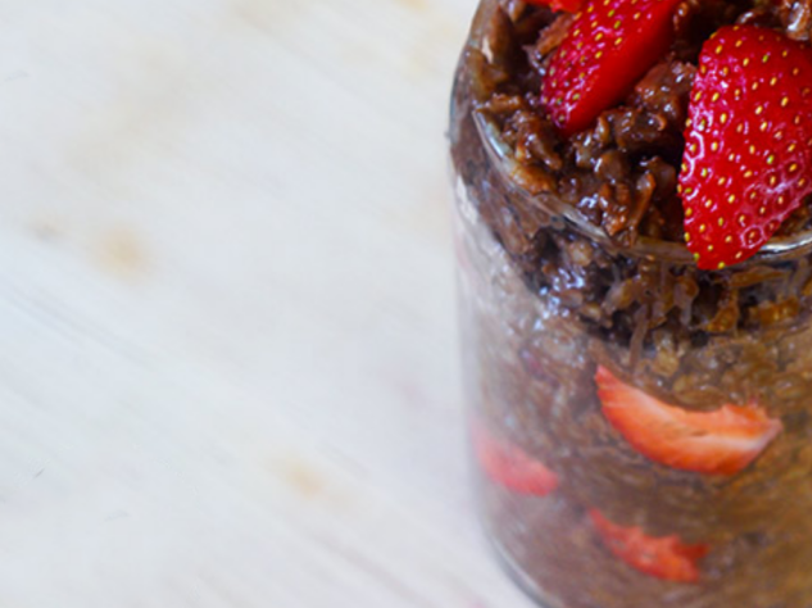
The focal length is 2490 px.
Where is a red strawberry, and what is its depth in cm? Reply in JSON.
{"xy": [758, 139], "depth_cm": 34.2}
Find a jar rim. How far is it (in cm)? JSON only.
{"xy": [675, 248], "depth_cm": 34.5}
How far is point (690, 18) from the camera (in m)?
0.358
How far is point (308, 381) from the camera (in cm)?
45.2
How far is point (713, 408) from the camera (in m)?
0.366
